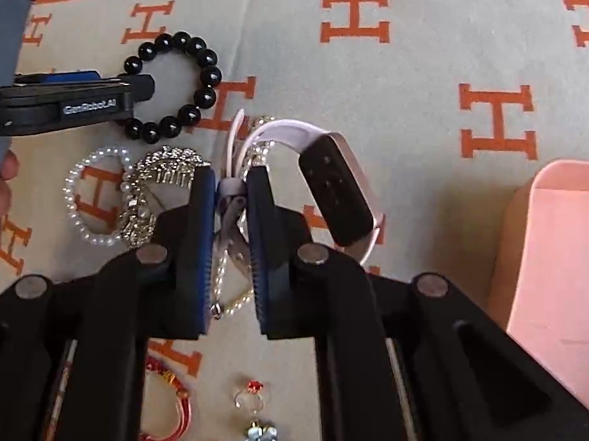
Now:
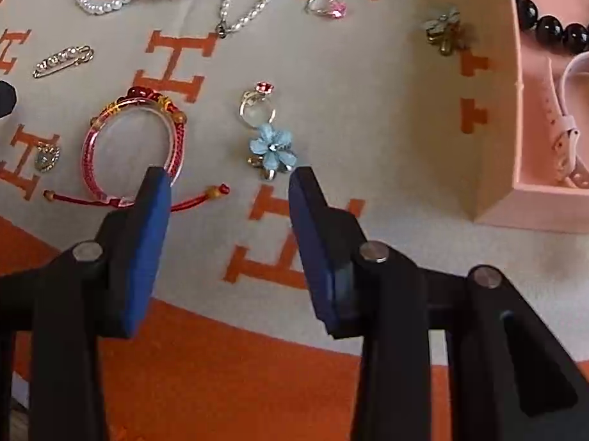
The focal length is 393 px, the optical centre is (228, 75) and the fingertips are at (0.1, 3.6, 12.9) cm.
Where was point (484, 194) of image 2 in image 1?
out of view
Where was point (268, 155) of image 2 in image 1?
out of view
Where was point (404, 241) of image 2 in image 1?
out of view
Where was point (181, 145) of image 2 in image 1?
[187, 416]
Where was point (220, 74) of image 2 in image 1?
[216, 355]
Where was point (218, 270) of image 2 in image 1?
out of view
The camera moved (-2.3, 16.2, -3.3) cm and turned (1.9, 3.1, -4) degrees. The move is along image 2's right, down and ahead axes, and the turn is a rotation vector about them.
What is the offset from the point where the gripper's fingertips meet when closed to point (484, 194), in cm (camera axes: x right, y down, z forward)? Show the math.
Same point in image 1: out of view, so can't triangulate
Estimated depth ≈ 12.0 cm
Right of the camera ≈ 9.7 cm
Down from the camera ≈ 4.5 cm
From the fingertips = (right, down, depth) - fingertips = (9.7, 4.5, 12.0) - (0.1, 3.6, 12.9) = (9.6, 0.9, -0.9) cm
If I closed now, would that point be between the fingertips? no
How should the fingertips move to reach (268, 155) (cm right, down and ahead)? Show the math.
Same point in image 1: out of view, so can't triangulate
Estimated depth ≈ 15.8 cm
Right of the camera = (x - centre x) × depth / focal length = (268 - 228) × 15.8 / 393 = 1.6 cm
Down from the camera = (y - centre y) × depth / focal length = (155 - 75) × 15.8 / 393 = 3.2 cm
From the fingertips = (right, down, depth) - fingertips = (1.6, 3.2, 15.8) - (0.1, 3.6, 12.9) = (1.5, -0.4, 2.9) cm
If I closed now, would that point be between the fingertips? no
